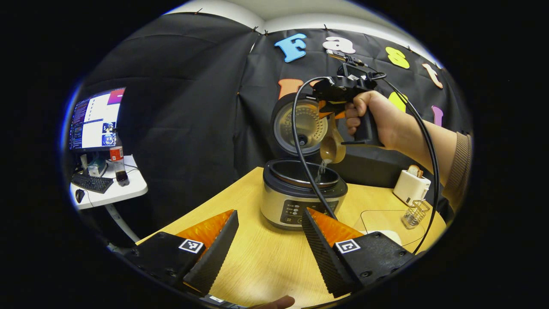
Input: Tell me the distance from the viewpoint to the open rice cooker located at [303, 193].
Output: 23.6 cm
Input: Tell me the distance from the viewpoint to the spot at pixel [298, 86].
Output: 68.1 cm
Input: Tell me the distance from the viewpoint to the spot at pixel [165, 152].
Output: 58.2 cm
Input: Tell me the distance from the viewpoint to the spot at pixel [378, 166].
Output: 56.8 cm
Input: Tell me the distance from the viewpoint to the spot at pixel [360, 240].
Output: 6.2 cm
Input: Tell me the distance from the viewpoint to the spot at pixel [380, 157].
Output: 55.1 cm
